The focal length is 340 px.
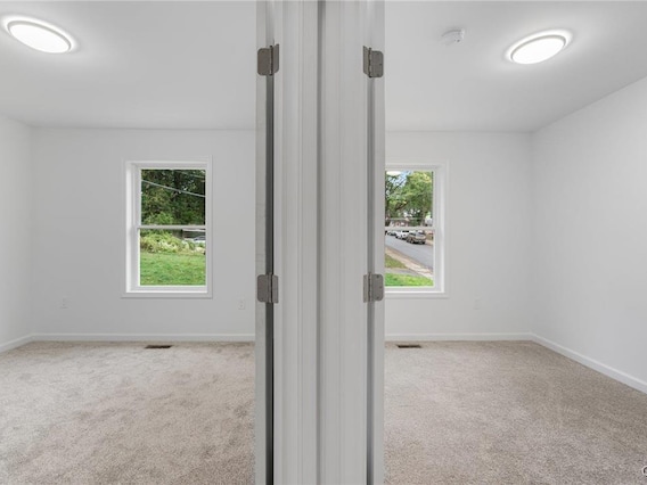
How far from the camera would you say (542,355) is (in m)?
3.58

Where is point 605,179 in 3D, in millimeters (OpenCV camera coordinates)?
(2528, -567, 3136)

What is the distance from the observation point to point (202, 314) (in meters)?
4.03

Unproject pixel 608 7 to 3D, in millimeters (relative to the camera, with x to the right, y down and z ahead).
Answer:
(1569, -1294, 1924)

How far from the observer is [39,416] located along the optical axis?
7.48 feet

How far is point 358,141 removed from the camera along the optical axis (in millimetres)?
1081

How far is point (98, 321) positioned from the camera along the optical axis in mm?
3980

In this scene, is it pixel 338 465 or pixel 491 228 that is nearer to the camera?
pixel 338 465

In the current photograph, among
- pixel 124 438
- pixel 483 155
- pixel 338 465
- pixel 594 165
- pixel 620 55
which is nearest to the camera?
pixel 338 465

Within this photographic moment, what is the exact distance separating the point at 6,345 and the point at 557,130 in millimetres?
6276

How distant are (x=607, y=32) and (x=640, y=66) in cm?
75

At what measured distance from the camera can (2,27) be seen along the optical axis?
208 cm

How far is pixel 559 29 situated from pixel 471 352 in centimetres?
294

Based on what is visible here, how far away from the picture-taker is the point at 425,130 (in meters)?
4.10

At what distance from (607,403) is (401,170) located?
2939 mm

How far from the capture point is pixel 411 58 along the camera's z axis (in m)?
2.47

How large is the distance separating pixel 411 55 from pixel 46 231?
431cm

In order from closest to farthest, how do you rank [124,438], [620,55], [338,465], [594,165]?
[338,465] < [124,438] < [620,55] < [594,165]

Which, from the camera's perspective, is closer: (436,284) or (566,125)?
(566,125)

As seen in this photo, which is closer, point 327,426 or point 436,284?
point 327,426

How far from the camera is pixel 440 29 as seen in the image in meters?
2.13

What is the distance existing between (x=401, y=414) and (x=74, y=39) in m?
3.29

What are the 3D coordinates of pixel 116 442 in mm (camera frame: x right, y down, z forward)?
(-1203, 1163, 1986)
